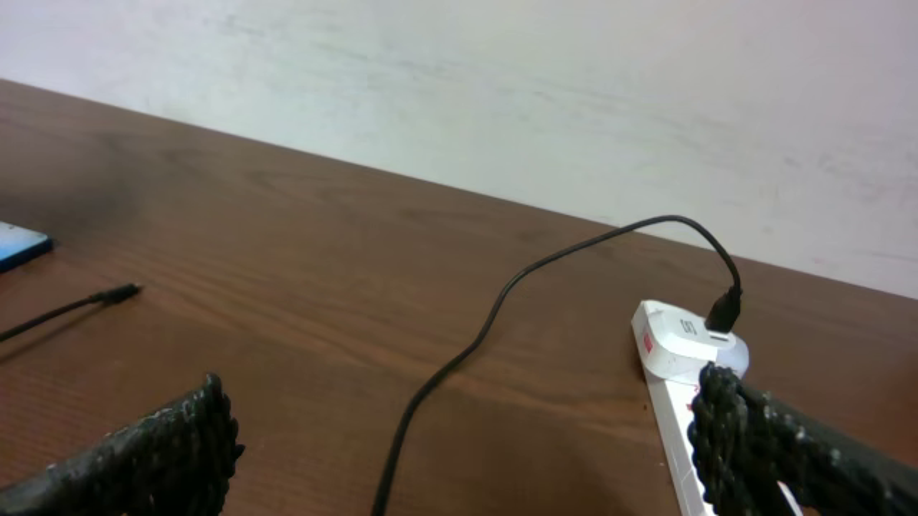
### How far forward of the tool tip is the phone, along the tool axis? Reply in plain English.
25.8 centimeters more.

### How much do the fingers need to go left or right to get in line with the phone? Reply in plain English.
About 33.8 centimeters to the left, I think.

